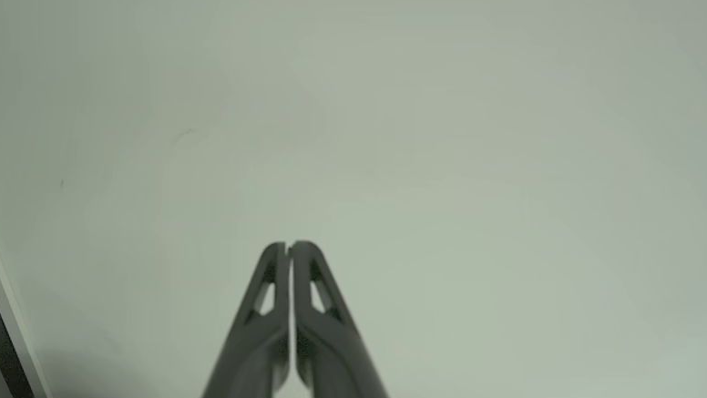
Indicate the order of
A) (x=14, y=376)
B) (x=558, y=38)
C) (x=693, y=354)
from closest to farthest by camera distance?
1. (x=558, y=38)
2. (x=14, y=376)
3. (x=693, y=354)

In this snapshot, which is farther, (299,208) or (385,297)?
(385,297)

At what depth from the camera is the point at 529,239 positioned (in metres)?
0.688

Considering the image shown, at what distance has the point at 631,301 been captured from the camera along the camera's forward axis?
2.502 ft

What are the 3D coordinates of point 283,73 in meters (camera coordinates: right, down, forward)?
(-0.084, -0.152, 0.534)

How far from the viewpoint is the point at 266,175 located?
589 mm

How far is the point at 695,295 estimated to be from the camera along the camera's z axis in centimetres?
76.8

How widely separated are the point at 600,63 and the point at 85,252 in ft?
2.396

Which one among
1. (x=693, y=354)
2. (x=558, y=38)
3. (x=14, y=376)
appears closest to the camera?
(x=558, y=38)

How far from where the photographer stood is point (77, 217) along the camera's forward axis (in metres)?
0.578

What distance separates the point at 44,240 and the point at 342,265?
446 mm

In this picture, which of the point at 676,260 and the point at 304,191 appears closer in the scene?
the point at 304,191

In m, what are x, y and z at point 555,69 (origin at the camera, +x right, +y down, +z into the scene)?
(0.238, -0.155, 0.581)

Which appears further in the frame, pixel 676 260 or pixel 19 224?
pixel 676 260

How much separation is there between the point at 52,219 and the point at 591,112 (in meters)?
0.738

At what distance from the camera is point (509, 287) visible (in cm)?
72.6

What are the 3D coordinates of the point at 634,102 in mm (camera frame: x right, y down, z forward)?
(346, -119, 612)

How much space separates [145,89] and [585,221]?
0.626 meters

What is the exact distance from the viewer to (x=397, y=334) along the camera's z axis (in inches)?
29.39

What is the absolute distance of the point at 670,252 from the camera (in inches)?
28.52

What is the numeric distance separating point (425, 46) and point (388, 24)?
0.052 meters

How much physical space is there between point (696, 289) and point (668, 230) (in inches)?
5.40

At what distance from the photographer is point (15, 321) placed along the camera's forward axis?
63.1cm
